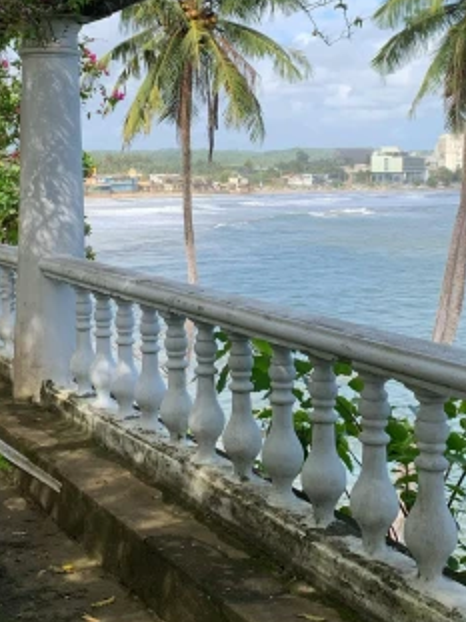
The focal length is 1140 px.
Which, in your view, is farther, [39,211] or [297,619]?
[39,211]

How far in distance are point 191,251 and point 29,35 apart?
25.1 meters

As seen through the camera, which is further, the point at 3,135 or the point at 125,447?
the point at 3,135

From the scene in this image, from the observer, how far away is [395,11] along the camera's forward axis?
3182cm

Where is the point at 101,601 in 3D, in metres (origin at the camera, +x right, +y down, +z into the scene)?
(-0.48, 1.03, 4.29)

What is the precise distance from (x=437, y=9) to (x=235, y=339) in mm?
26907

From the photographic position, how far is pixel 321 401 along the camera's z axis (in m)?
3.77

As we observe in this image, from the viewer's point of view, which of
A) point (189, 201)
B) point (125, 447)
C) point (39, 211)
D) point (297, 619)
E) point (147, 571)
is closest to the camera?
point (297, 619)

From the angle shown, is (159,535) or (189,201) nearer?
(159,535)

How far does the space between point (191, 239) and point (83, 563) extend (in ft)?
88.5

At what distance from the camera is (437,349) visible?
334 centimetres

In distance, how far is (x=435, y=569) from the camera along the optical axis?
3343mm

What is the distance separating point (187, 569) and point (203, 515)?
0.59 m

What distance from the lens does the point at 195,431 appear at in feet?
15.4

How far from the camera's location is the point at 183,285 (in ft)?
16.2

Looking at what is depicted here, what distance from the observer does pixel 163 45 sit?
28144mm

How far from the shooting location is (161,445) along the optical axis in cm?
503

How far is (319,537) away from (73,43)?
3703 millimetres

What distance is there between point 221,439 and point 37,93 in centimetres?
270

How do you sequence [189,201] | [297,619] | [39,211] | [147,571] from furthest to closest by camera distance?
1. [189,201]
2. [39,211]
3. [147,571]
4. [297,619]

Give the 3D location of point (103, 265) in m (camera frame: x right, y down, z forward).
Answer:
(-0.69, -0.25, 6.10)

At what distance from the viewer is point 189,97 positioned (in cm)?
2976

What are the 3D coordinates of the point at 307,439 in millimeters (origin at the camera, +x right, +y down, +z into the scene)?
(300, 515, 4834)
